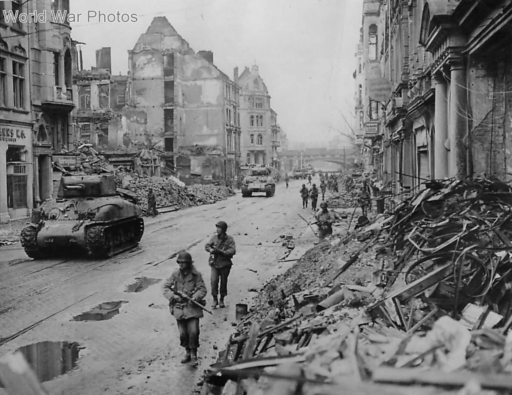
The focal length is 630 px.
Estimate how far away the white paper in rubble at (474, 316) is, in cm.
539.5
